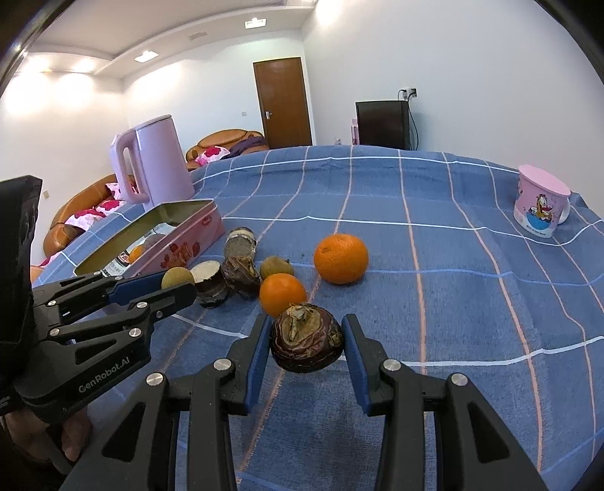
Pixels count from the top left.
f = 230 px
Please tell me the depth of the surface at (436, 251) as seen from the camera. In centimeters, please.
21.2 centimeters.
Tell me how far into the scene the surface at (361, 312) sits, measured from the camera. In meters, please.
0.169 meters.
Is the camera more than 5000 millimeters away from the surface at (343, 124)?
No.
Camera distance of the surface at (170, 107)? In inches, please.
119.3 inches.
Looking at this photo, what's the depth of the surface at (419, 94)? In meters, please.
1.154 meters.
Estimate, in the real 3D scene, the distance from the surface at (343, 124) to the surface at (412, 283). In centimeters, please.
303.5 centimeters.
